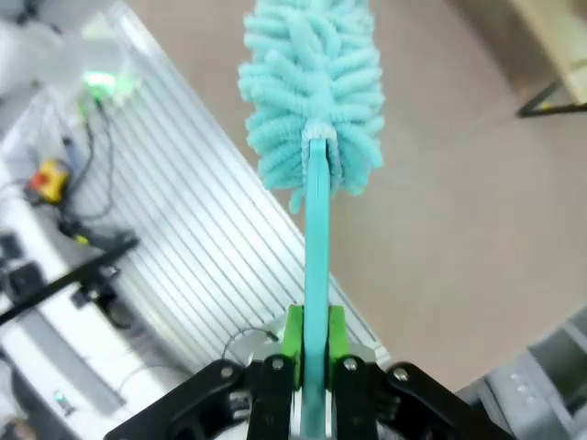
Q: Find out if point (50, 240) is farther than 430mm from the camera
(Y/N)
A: Y
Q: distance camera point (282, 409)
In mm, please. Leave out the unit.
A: 82
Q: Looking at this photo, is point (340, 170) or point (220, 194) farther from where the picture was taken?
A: point (220, 194)
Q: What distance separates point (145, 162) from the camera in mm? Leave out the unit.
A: 649
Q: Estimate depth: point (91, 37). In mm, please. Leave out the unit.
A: 578
